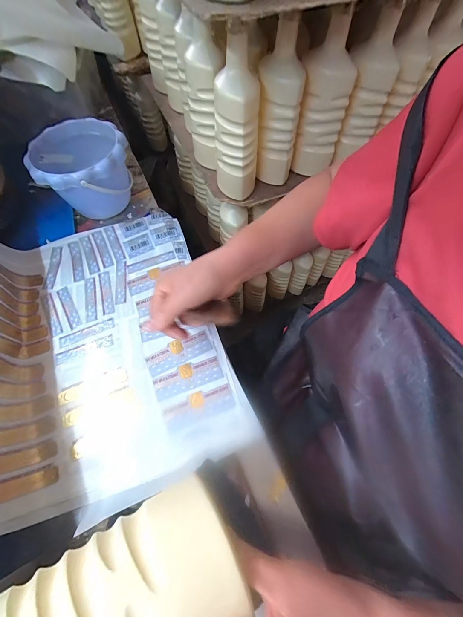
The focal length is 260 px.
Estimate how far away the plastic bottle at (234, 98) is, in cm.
42.5
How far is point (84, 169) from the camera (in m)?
0.42
